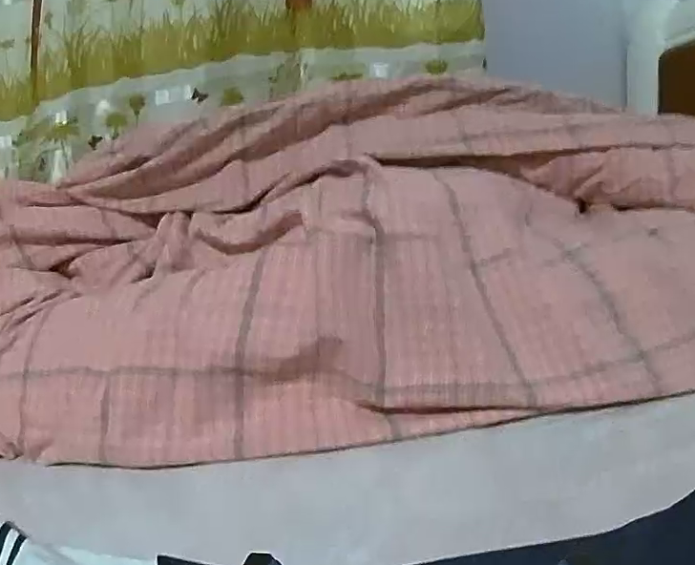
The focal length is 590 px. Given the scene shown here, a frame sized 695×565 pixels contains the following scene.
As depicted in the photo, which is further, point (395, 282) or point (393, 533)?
point (395, 282)

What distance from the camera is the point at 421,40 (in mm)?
964

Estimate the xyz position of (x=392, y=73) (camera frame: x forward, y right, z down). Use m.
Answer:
(0.984, 0.069, -0.368)

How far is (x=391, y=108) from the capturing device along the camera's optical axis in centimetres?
64.7

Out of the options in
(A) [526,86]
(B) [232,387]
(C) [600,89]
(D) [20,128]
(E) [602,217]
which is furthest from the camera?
(C) [600,89]

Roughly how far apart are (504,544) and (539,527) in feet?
0.089

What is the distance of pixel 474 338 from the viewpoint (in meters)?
0.443

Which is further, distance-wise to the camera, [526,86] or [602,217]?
[526,86]

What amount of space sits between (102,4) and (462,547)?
38.24 inches

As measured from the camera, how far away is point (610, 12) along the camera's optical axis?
1.126 meters

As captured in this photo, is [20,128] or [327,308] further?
[20,128]

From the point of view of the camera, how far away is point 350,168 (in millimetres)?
534

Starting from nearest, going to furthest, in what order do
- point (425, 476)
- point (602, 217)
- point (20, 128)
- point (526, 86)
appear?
point (425, 476) < point (602, 217) < point (526, 86) < point (20, 128)

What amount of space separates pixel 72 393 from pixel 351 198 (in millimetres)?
282

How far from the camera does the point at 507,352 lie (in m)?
0.441

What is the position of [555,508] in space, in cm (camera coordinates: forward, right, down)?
(33.5, 13.1, 14.0)

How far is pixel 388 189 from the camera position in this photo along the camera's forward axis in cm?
48.8

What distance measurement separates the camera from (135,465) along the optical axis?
42.0cm

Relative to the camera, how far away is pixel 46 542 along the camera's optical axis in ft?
1.144

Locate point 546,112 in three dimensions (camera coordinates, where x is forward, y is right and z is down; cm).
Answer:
(64.3, 22.3, -20.8)

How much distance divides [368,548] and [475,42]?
0.929m

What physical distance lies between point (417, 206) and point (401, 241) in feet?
0.145

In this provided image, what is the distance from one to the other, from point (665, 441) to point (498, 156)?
1.126 feet
